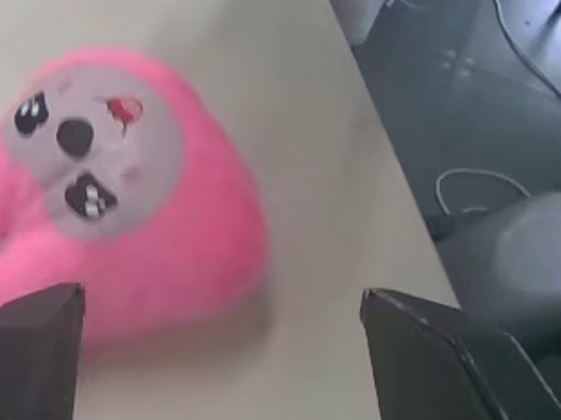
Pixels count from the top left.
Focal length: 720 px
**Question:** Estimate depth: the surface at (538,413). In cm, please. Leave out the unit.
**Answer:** 6.9

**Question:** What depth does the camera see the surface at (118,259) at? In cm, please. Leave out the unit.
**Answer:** 18.9

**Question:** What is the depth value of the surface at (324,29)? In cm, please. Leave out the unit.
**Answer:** 32.9

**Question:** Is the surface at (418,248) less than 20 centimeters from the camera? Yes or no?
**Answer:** No

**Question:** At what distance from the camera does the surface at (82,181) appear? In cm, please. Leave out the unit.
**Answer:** 19.2

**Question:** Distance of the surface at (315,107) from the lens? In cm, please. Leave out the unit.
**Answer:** 29.7

